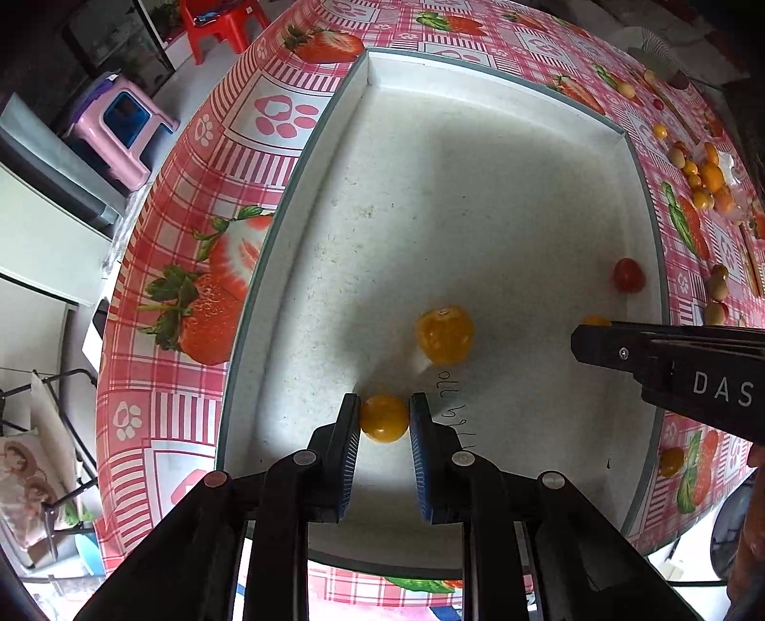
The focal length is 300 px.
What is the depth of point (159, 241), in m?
0.103
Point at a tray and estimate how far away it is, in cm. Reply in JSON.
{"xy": [442, 182], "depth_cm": 15.0}
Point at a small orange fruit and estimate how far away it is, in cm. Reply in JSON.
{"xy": [444, 330], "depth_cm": 11.5}
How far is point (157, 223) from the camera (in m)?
0.098
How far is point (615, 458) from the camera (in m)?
0.125
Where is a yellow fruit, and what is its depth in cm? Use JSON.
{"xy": [383, 417], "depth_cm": 11.4}
